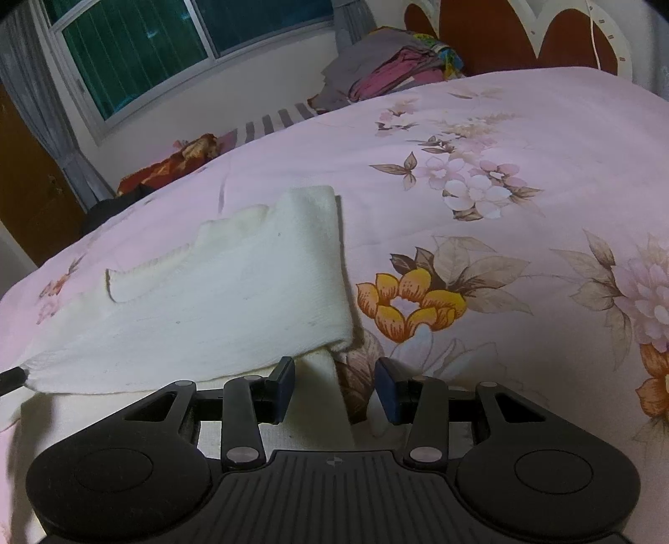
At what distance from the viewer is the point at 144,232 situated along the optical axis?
1.181ft

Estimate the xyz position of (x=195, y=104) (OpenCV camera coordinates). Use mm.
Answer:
(-812, -1097, 1486)

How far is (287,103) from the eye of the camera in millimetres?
1614

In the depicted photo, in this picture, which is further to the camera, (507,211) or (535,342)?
(507,211)

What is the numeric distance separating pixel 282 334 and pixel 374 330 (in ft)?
0.186

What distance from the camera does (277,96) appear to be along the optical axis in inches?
61.89

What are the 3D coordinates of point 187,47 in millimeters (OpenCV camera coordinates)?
(-848, -1416, 1257)

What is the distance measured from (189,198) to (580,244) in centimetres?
43.6

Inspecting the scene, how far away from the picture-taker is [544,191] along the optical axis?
8.22 inches

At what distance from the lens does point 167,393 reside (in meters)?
0.081

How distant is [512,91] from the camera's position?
0.364 metres

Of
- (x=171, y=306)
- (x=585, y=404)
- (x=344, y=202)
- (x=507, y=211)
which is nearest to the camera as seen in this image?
(x=585, y=404)

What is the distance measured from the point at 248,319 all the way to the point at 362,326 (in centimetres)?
7.8

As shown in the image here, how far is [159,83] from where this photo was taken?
4.437 ft

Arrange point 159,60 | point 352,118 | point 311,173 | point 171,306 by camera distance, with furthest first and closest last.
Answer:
point 159,60, point 352,118, point 311,173, point 171,306

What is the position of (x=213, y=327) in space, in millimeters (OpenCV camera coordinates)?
(-86, 28, 211)

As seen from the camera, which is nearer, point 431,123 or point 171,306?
point 171,306

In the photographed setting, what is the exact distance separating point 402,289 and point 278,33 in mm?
1905

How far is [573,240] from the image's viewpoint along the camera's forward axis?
17.0 centimetres

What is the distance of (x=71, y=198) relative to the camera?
1.502 m

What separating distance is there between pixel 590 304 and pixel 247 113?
192.1cm

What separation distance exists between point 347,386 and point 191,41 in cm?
202.0

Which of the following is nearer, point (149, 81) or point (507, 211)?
point (507, 211)
